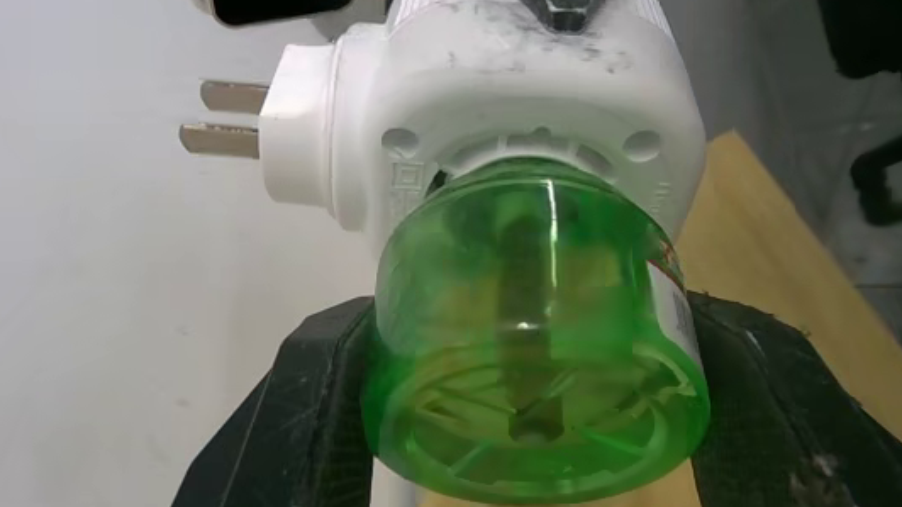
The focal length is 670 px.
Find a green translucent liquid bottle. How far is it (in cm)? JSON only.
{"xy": [528, 353], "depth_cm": 7.3}
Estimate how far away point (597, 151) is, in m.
0.098
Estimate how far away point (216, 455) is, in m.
0.065
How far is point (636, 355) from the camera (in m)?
0.073
